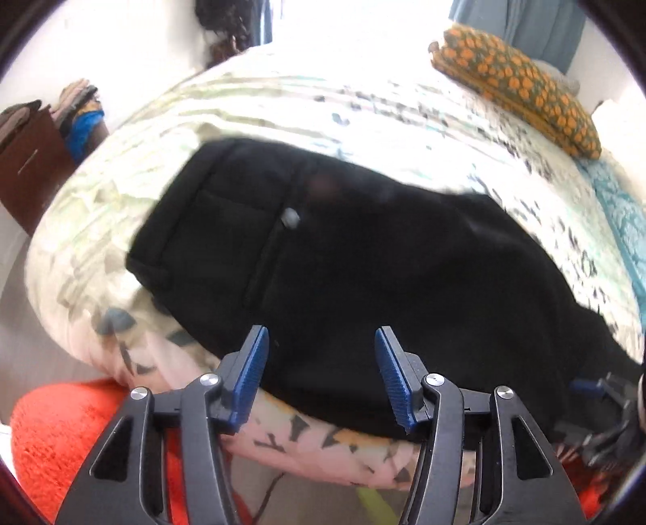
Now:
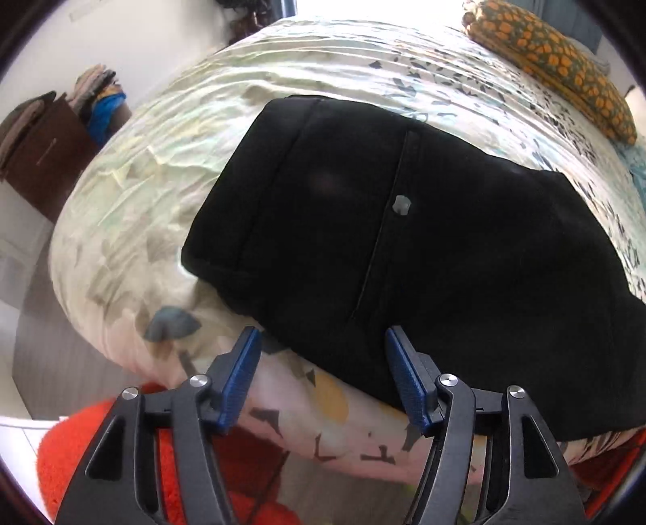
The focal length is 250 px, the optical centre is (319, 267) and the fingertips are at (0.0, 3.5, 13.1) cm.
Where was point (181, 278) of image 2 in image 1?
[126, 286]
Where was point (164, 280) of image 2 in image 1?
[114, 288]
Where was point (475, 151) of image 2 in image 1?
[374, 175]
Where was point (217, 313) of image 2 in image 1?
[147, 313]
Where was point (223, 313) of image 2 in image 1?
[152, 314]
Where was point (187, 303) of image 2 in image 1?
[127, 305]
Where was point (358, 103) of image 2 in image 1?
[276, 141]
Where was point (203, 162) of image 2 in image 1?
[153, 194]
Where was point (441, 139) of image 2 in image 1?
[339, 167]
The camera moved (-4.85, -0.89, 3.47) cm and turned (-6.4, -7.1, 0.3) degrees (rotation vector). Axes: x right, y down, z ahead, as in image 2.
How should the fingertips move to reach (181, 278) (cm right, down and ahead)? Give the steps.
In image 1: (126, 286)
Lens distortion: too large to triangulate
Depth ≈ 14.6 cm
Right of the camera ≈ -9.1 cm
Down from the camera ≈ 0.7 cm
From the fingertips = (right, down, depth) - fingertips = (-9.1, 0.7, 14.6) - (0.0, 3.5, 13.1) = (-9.1, -2.8, 1.5) cm
Between the fingers? no
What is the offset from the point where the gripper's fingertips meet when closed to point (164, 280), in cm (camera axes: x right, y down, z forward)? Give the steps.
In image 1: (114, 288)
Lens distortion: too large to triangulate
Depth ≈ 14.6 cm
Right of the camera ≈ -10.5 cm
Down from the camera ≈ 0.9 cm
From the fingertips = (right, down, depth) - fingertips = (-10.5, 0.9, 14.6) - (0.0, 3.5, 13.1) = (-10.5, -2.6, 1.5) cm
Between the fingers? no
